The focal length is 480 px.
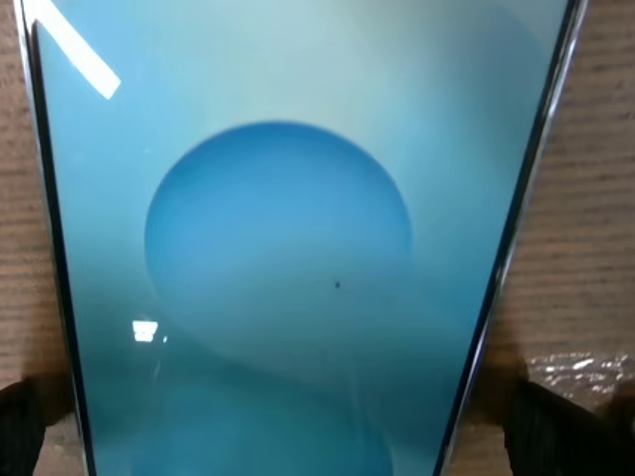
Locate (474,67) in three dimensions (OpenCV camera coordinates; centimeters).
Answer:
(2.3, -2.5, 7.2)

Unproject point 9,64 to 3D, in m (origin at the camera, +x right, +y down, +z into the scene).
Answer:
(-0.047, -0.026, 0.069)

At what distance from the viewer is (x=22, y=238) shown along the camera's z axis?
8.0 centimetres

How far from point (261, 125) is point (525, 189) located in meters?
0.045

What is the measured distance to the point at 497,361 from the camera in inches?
3.85

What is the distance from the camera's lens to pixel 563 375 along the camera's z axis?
0.332ft

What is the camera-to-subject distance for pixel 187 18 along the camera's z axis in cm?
6.6

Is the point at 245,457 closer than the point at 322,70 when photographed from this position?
No

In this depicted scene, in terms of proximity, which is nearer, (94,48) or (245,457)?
(94,48)

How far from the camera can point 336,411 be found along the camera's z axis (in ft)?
0.307

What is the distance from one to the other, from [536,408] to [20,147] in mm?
99

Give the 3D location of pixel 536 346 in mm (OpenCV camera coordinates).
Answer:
(43, 21, 98)

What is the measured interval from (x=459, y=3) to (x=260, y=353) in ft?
0.211

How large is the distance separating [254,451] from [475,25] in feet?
0.278

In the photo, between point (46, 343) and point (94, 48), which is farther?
point (46, 343)

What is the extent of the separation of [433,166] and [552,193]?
2.3 cm

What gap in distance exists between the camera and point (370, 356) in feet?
0.295

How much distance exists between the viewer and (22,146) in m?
0.074

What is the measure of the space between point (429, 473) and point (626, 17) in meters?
0.091

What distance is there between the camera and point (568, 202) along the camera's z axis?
0.280 ft

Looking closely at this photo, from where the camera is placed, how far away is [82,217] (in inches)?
3.02
